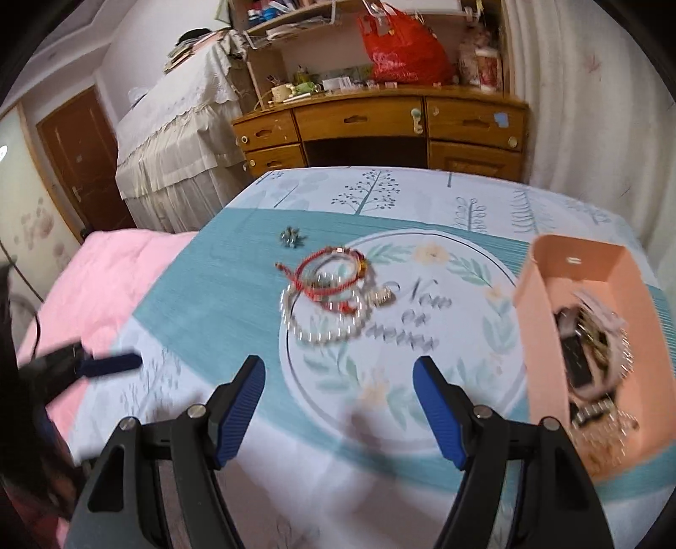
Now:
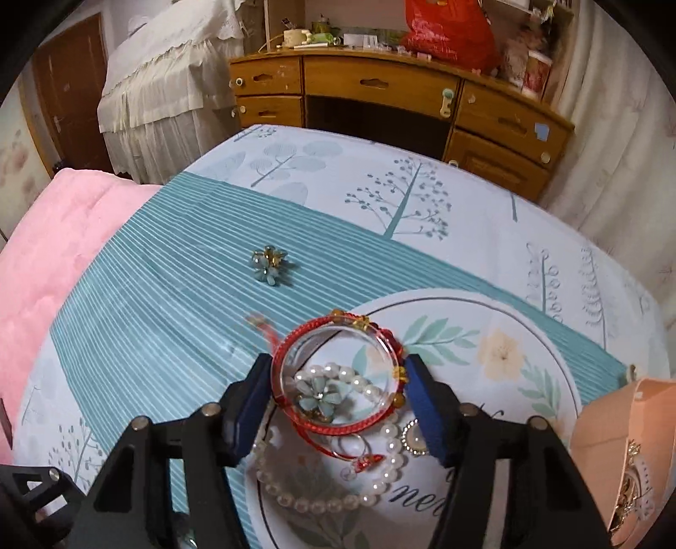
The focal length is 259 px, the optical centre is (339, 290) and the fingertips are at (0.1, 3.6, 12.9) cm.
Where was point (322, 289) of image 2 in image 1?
[321, 244]
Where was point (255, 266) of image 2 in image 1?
[282, 240]
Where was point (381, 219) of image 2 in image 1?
[353, 207]
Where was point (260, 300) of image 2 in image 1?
[287, 255]
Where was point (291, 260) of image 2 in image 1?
[303, 235]
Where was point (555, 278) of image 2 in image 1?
[482, 212]
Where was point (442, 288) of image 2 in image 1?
[390, 230]
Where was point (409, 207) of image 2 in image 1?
[370, 197]
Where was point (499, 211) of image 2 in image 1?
[436, 184]
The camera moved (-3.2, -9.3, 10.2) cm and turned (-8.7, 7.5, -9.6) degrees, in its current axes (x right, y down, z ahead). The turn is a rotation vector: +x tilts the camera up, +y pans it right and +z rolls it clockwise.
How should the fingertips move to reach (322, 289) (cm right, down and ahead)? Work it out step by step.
In image 1: (321, 244)
Lens distortion: small
Corrected for the turn = (321, 244) rotated by (8.7, -7.5, 9.6) degrees = (297, 196)
Parallax in y = 196 - 289 = -93 px
Pixels from centre = 196 - 290 = -94 px
Depth = (focal length * move down - pixels from centre * move ahead) / parallax = (259 * (-9.3) - (-94) * 10.2) / (-93) = (-2408.7 - (-958.8)) / (-93) = -1449.9 / (-93) = 15.6 cm
Right of the camera = (x - centre x) * depth / focal length = (322 - 339) * 15.6 / 259 = -1.0 cm
Down from the camera = (y - centre y) * depth / focal length = (289 - 290) * 15.6 / 259 = -0.1 cm
Offset = (right, down, depth) - fingertips = (-1.0, -0.1, 15.6) - (0.1, 3.6, 12.9) = (-1.1, -3.7, 2.7) cm
Is that point where the fingertips would close? no
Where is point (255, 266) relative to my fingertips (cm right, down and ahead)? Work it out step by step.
In image 1: (282, 240)
Lens distortion: small
Corrected for the turn = (282, 240) rotated by (8.7, -7.5, 9.6) degrees = (255, 182)
Parallax in y = 182 - 266 = -84 px
Pixels from centre = 182 - 290 = -108 px
Depth = (focal length * move down - pixels from centre * move ahead) / parallax = (259 * (-9.3) - (-108) * 10.2) / (-84) = (-2408.7 - (-1101.6)) / (-84) = -1307.1 / (-84) = 15.6 cm
Right of the camera ≈ -5.2 cm
Down from the camera ≈ -1.5 cm
Offset = (right, down, depth) - fingertips = (-5.2, -1.5, 15.6) - (0.1, 3.6, 12.9) = (-5.3, -5.1, 2.7) cm
Is that point where the fingertips would close? no
